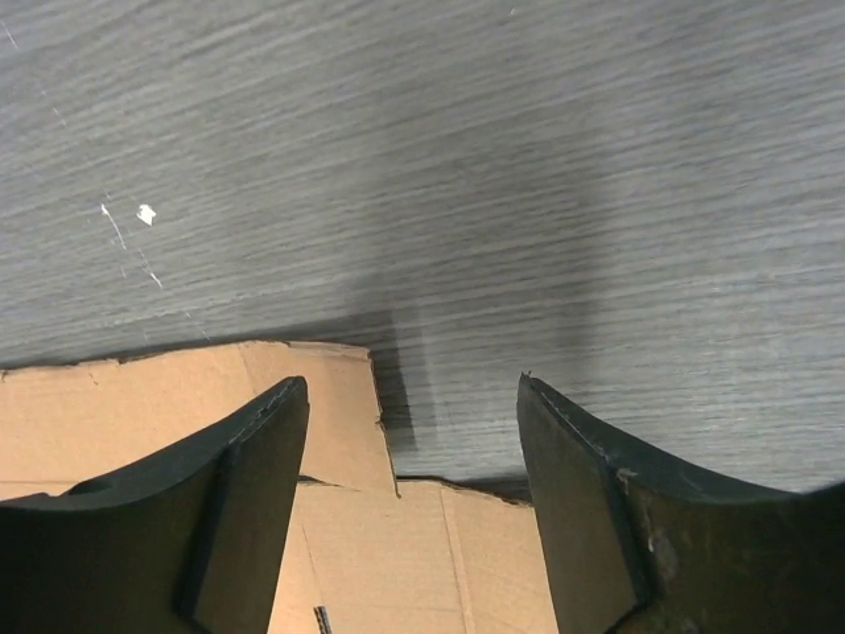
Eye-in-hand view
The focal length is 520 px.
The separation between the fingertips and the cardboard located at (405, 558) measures 89 millimetres.
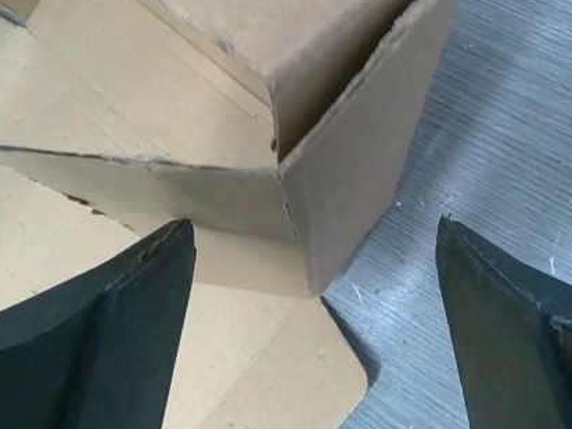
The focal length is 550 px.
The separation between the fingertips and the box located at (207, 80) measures 184 millimetres.
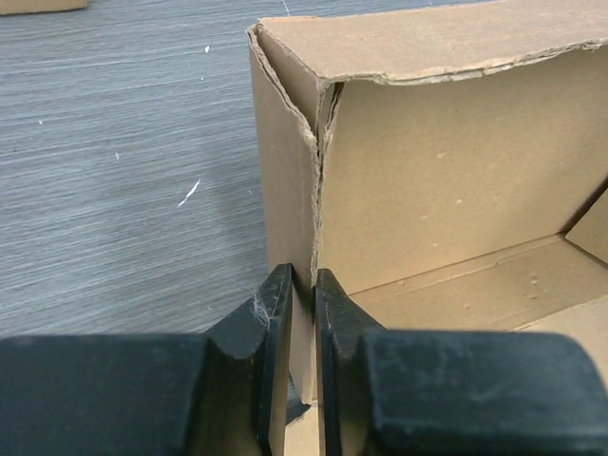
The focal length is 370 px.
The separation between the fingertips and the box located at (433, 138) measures 100 millimetres.
